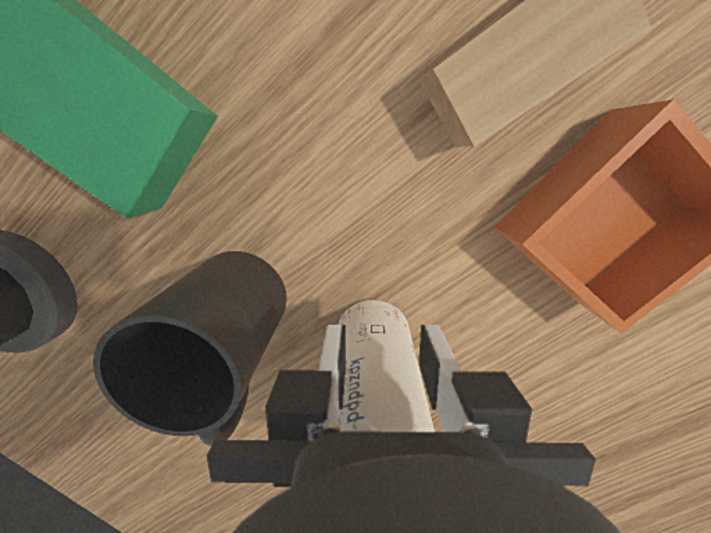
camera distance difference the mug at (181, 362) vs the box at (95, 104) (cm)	3.5
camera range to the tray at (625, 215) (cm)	20.6
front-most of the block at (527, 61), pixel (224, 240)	block at (527, 61)
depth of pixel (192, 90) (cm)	19.2
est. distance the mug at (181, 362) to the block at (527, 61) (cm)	24.7
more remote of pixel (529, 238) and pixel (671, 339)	pixel (671, 339)
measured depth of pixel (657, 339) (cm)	24.0
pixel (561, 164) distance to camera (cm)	19.5
